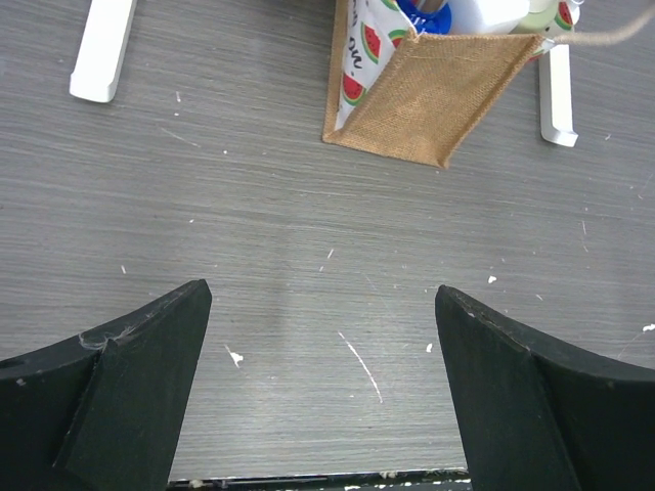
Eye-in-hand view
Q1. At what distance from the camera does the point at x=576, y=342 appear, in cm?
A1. 45.4 cm

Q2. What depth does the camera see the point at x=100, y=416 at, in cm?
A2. 7.8 cm

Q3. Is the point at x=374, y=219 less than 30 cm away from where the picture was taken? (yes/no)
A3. No

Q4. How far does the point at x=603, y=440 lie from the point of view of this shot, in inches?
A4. 2.5 in

